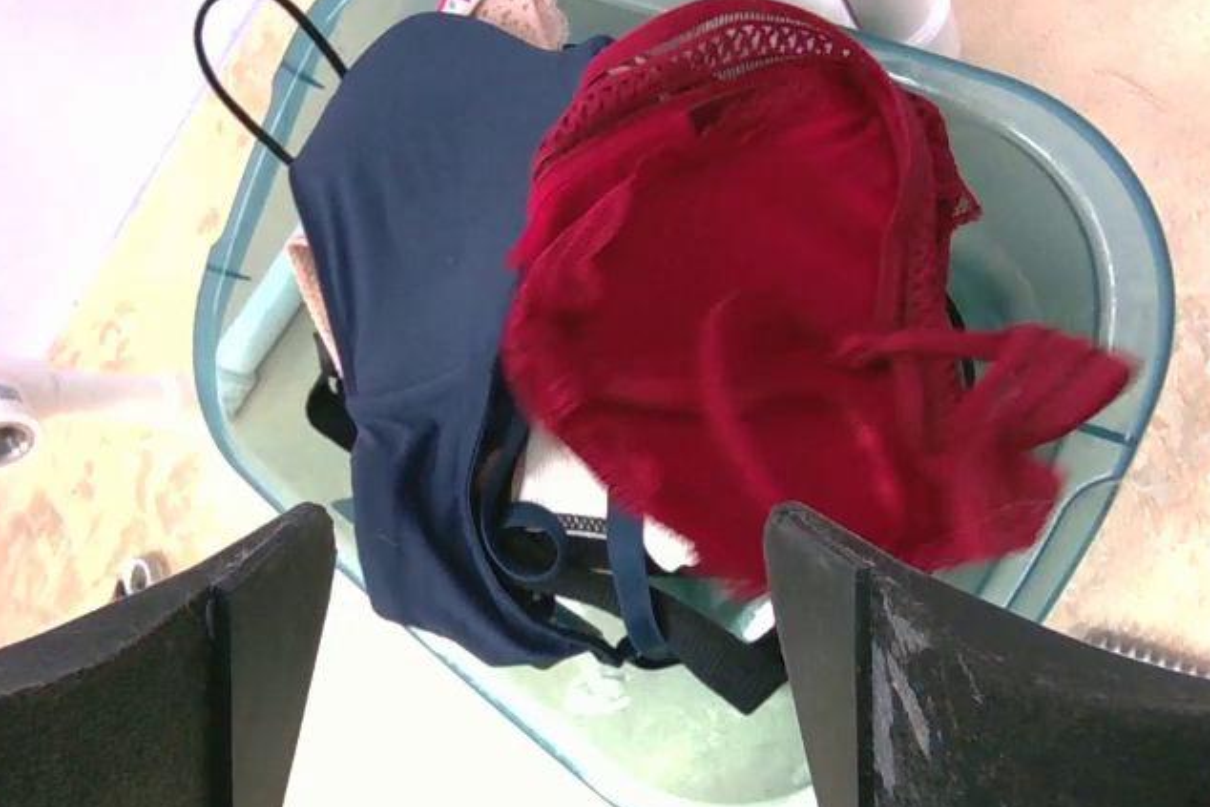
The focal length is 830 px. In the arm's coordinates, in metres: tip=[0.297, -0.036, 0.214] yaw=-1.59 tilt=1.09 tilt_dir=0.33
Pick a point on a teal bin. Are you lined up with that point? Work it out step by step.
Teal bin: at (1062, 264)
Going straight down, the gripper lands at: (707, 517)
Gap right in the image ~ 0.078 m
Gap up in the image ~ 0.073 m
Image right, in the arm's axes = (cos(yaw), sin(yaw)) = (cos(-1.59), sin(-1.59)) = (-0.019, -1.000)
Image up, in the arm's axes = (-sin(yaw), cos(yaw)) = (1.000, -0.019)
Move = gap right * image right + gap up * image up = 0.078 * (-0.019, -1.000) + 0.073 * (1.000, -0.019) = (0.072, -0.079) m
Goal = tip + move = (0.297, -0.036) + (0.072, -0.079) = (0.369, -0.115) m
Distance to move = sqrt(0.072**2 + (-0.079)**2) = 0.107 m
Lined up (within 0.02 m)? 0.107 >= 0.02, so no
